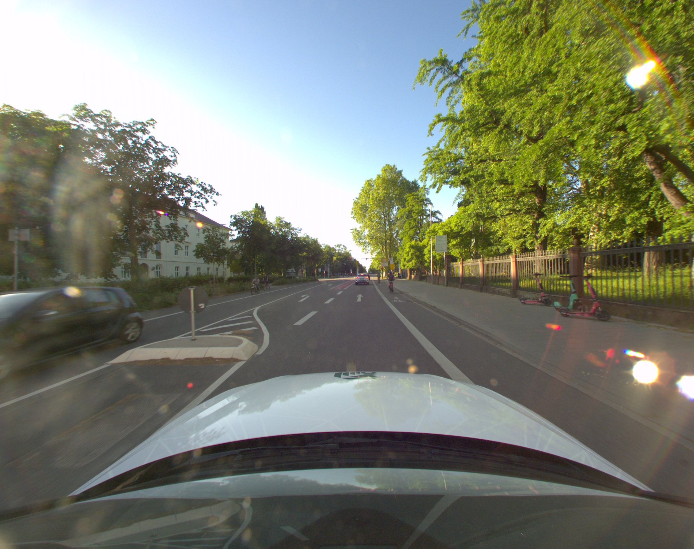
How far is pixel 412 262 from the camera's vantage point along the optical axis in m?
41.2

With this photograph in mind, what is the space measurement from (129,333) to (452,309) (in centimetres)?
1008

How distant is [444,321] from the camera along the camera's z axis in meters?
8.34

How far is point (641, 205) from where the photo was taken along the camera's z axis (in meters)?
12.4

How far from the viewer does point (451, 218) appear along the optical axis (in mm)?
27021

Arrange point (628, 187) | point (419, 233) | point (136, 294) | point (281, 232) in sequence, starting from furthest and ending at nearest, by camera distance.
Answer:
point (419, 233) → point (281, 232) → point (628, 187) → point (136, 294)

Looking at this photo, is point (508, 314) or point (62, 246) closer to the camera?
point (508, 314)

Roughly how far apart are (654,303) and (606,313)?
95 cm

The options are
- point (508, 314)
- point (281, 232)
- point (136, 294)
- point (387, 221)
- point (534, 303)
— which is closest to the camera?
point (136, 294)

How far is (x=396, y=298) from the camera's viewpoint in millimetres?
16284

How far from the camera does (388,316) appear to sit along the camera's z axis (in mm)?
9361

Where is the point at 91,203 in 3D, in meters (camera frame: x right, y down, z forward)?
(-11.47, -3.04, 11.46)

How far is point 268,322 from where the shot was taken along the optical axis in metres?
8.52

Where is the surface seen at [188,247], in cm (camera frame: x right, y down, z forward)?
(-3153, -488, 5012)

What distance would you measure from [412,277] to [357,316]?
3667cm

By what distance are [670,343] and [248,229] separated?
2996cm

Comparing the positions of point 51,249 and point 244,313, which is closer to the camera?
point 244,313

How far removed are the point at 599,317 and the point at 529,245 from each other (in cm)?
979

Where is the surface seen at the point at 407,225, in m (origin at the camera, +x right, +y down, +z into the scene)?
(10.89, -9.31, 51.19)

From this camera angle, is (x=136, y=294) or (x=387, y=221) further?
(x=387, y=221)

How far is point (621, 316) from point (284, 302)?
519 inches

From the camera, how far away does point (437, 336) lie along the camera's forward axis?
6.37 meters

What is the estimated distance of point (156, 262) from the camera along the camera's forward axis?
42716mm
